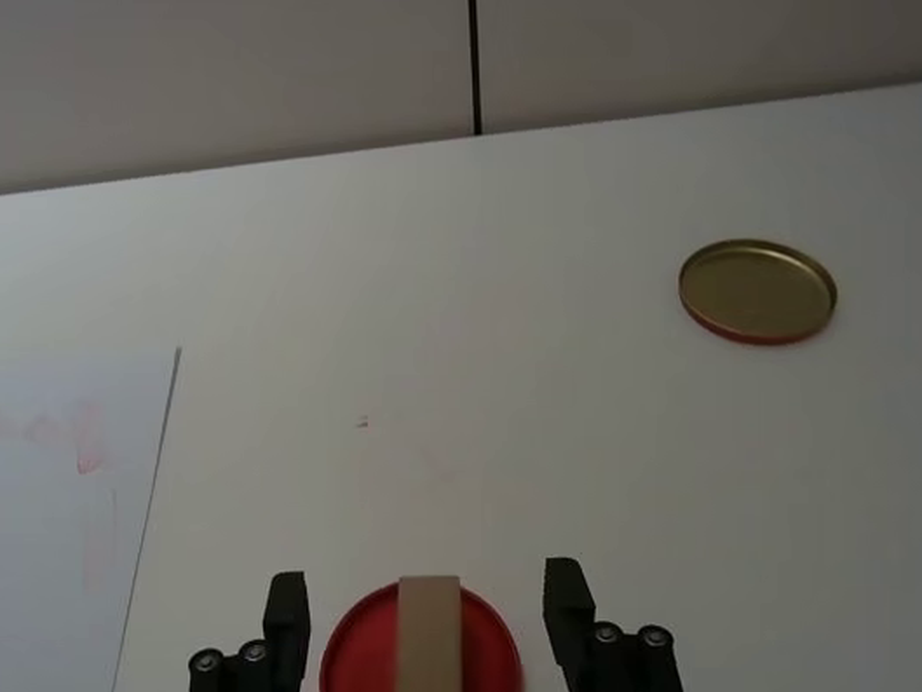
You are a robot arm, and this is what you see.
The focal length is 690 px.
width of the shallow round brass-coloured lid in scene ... 66 mm
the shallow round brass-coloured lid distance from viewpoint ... 303 mm
